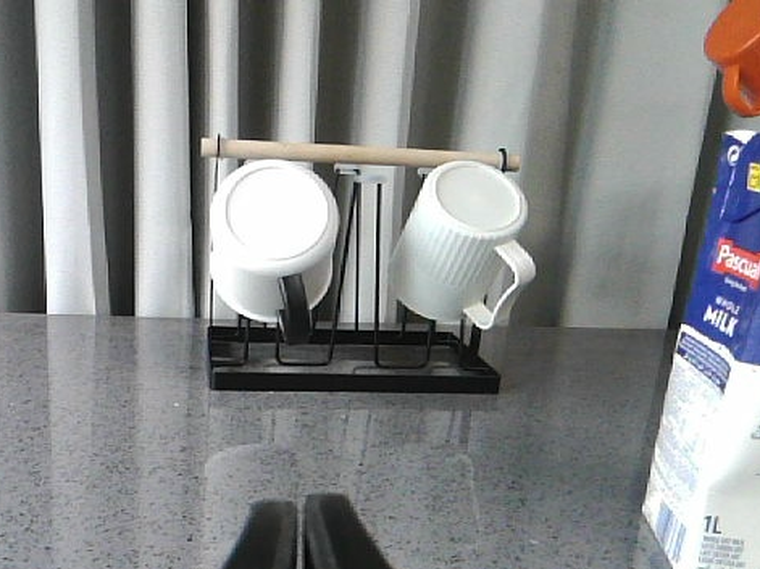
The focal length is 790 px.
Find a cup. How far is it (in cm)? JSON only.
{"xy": [455, 249], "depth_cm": 55.5}
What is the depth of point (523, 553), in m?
0.39
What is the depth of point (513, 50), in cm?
73.4
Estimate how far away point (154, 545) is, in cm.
37.5
